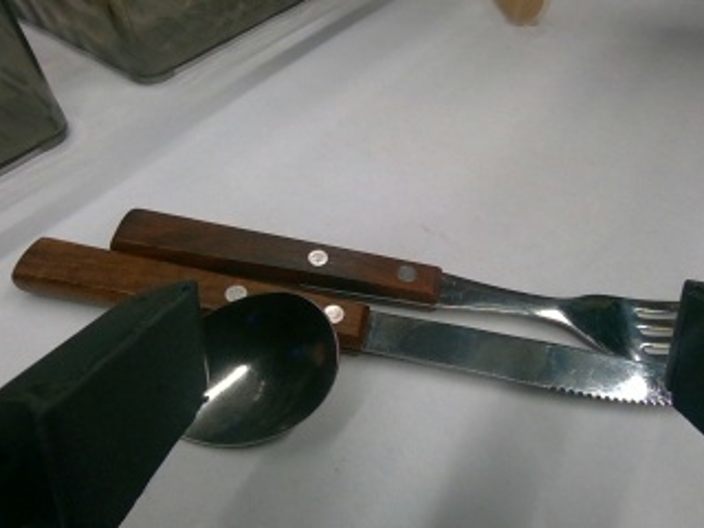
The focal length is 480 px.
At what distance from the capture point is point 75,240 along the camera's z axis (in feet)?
0.508

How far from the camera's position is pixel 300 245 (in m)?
0.146

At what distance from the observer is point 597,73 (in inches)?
9.27

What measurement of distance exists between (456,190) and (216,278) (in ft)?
0.306

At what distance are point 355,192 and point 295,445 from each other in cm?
9.1

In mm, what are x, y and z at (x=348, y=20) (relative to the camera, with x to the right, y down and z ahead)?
(-1, -128, 249)

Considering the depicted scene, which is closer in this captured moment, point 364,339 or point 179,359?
point 179,359

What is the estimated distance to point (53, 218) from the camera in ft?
0.524

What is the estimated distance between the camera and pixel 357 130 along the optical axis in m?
0.195

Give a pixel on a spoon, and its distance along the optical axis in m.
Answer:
(258, 366), 0.121 m

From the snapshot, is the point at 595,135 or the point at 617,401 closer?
the point at 617,401

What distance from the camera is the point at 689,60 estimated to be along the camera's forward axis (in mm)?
251

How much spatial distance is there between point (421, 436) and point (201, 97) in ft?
0.526

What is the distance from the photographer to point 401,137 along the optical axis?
7.65 inches

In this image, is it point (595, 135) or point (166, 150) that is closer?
point (166, 150)

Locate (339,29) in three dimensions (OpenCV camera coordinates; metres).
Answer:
(-0.006, -0.120, 0.244)

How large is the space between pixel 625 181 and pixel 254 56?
0.567ft

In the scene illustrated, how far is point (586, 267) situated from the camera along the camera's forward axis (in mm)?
158
